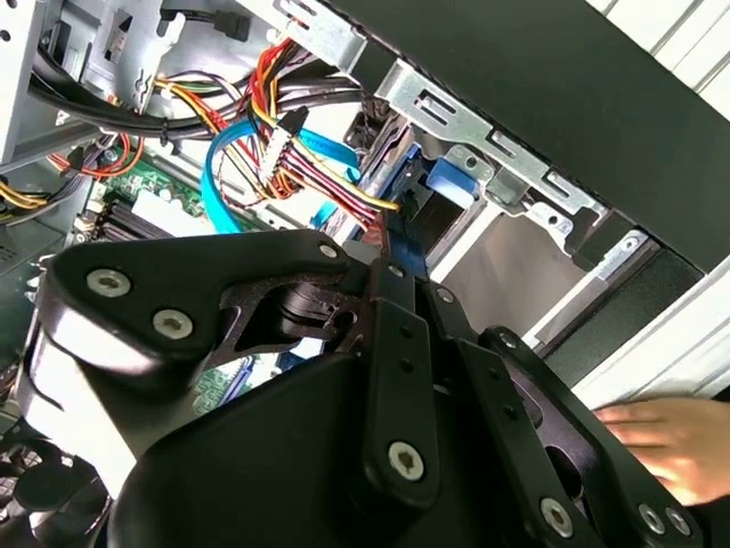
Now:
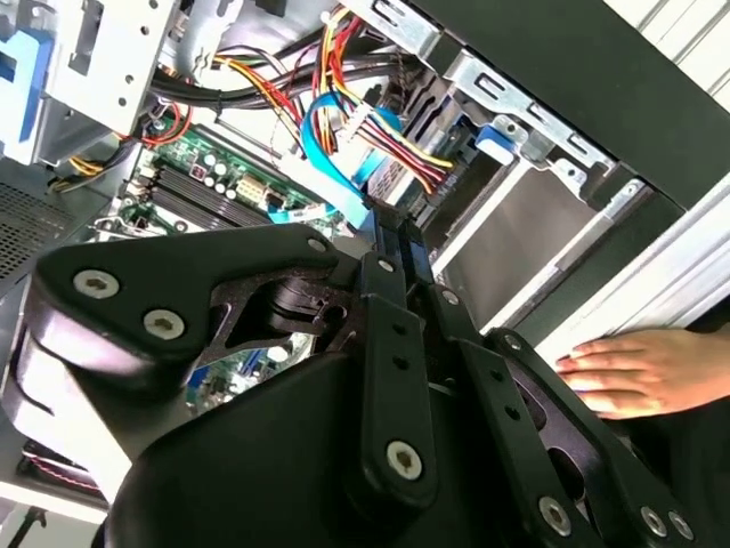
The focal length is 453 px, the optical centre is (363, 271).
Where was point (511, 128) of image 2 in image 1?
[472, 162]
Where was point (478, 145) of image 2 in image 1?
[430, 183]
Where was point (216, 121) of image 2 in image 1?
[174, 153]
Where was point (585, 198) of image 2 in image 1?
[572, 252]
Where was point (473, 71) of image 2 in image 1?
[413, 88]
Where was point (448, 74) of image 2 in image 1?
[381, 92]
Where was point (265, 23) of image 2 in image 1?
[226, 48]
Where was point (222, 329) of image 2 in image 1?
on the gripper
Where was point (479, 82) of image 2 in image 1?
[421, 102]
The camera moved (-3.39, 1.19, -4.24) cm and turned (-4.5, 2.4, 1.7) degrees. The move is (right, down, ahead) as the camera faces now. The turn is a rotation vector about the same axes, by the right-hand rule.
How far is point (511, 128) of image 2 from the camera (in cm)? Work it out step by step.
Match in image 1: (472, 162)
Lens distortion: small
With the camera's turn undone = (472, 162) rotated by (4.5, -2.4, -1.7) degrees = (450, 122)
Shift in x = 450 - 511 = -61 px
Pixels from centre = 450 - 363 = 87 px
Depth = (focal length · move right - pixels from centre · move ahead) / shift = (453 · (-3.39) - 87 · (-4.24)) / (-61) = (-1535.67 - (-368.88)) / (-61) = -1166.79 / (-61) = 19.1 cm
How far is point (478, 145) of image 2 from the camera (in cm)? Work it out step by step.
Match in image 1: (430, 183)
Lens distortion: small
With the camera's turn undone = (430, 183) rotated by (4.5, -2.4, -1.7) degrees = (409, 144)
Shift in x = 409 - 478 = -69 px
Pixels from centre = 409 - 363 = 46 px
Depth = (focal length · move right - pixels from centre · move ahead) / shift = (453 · (-3.39) - 46 · (-4.24)) / (-69) = (-1535.67 - (-195.04)) / (-69) = -1340.63 / (-69) = 19.4 cm
